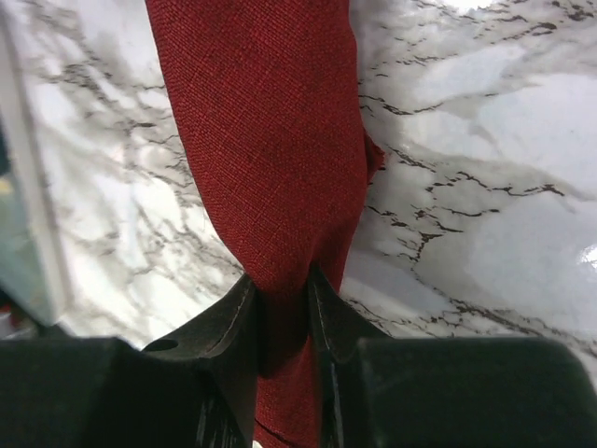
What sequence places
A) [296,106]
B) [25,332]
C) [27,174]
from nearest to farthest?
[296,106] < [27,174] < [25,332]

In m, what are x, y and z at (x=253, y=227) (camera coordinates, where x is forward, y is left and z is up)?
(0.105, 0.014, 0.000)

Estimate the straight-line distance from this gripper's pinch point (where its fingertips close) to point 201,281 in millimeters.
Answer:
89

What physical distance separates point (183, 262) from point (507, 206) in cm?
17.5

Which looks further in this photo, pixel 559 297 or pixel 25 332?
pixel 25 332

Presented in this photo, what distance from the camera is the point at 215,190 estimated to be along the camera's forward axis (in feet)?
0.34

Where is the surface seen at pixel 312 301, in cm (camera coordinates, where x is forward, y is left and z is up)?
(11.1, -0.3, -2.3)

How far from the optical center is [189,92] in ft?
0.31

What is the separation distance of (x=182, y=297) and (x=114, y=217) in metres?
0.07

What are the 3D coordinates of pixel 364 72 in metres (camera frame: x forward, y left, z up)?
(0.118, -0.020, 0.050)

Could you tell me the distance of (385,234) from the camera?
0.451 ft

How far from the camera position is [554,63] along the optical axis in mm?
91

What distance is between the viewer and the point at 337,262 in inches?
5.12

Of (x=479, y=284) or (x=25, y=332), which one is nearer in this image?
(x=479, y=284)

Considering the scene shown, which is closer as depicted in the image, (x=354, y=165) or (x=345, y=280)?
(x=354, y=165)

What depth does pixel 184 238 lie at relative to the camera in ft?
0.69

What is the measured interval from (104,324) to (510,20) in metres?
0.37

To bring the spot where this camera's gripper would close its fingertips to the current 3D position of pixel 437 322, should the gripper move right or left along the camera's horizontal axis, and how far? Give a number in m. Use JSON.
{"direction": "right", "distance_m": 0.059}

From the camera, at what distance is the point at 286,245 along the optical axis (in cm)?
10.7

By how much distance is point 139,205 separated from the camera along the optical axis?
8.71 inches

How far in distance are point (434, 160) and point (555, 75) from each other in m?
0.04

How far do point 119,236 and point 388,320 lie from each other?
19.0cm

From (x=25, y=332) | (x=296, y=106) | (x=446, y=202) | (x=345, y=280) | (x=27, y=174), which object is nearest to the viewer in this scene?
(x=296, y=106)

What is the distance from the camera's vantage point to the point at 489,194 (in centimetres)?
11.2

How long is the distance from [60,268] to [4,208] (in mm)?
82

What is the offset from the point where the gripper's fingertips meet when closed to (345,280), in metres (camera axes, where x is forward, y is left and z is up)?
(0.008, -0.025, -0.004)

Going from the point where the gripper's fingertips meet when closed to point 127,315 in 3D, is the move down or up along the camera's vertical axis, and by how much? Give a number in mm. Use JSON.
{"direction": "down", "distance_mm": 53}
